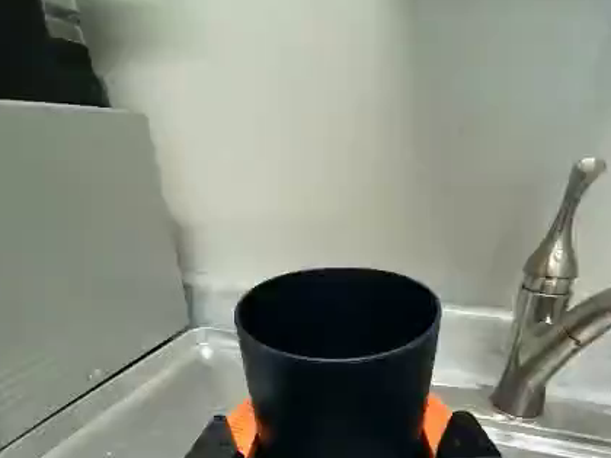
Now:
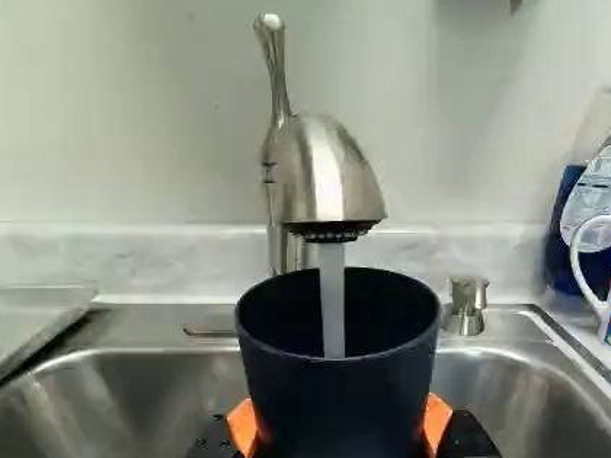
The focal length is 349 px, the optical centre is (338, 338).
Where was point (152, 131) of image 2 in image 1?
[401, 221]
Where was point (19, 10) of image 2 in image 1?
[318, 121]
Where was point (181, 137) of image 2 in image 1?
[425, 227]
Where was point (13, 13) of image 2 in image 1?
[312, 123]
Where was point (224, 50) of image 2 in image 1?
[489, 158]
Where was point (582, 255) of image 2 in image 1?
out of view
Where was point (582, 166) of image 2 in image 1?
out of view
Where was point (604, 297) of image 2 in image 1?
out of view
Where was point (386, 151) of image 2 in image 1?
out of view
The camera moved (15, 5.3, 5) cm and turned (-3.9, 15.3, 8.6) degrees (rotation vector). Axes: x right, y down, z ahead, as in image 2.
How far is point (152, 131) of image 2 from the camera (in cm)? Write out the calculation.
In image 1: (401, 221)
Lens distortion: small
With the camera's turn undone = (401, 221) rotated by (3.9, -15.3, -8.6) degrees = (287, 193)
Parallax in x = 287 - 152 = 135 px
Pixels from centre = 287 - 338 = -51 px
Depth = (focal length * move right - pixels from centre * move ahead) / parallax = (349 * 15 - (-51) * 5) / 135 = (5235 - (-255)) / 135 = 5490 / 135 = 40.7 cm
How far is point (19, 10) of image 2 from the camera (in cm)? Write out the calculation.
In image 1: (318, 121)
Lens distortion: too large to triangulate
Estimated depth ≈ 33.9 cm
